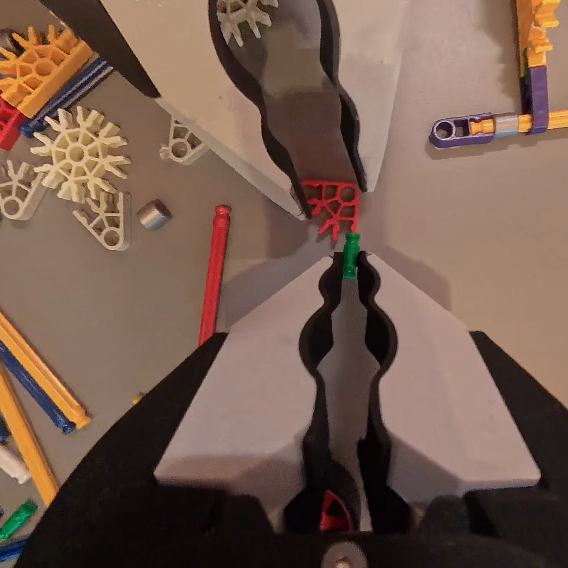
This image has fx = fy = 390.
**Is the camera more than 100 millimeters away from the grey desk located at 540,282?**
Yep.

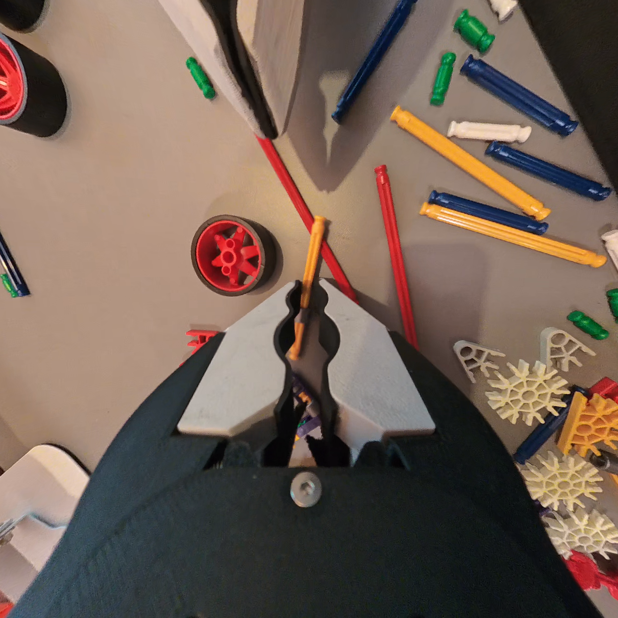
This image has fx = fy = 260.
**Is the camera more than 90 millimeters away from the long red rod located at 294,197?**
Yep.

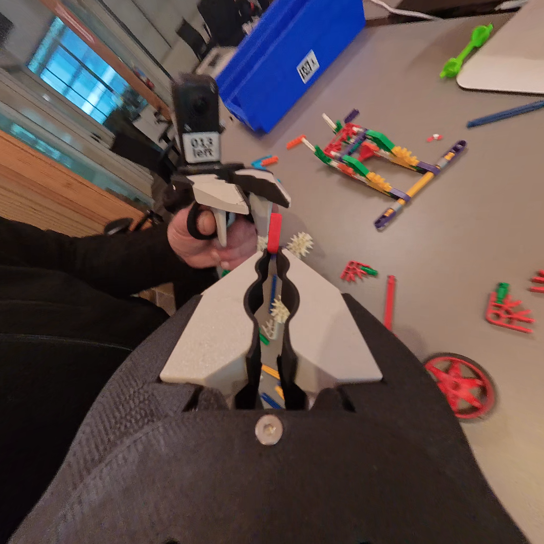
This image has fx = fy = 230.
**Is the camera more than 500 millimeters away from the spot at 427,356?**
Nope.

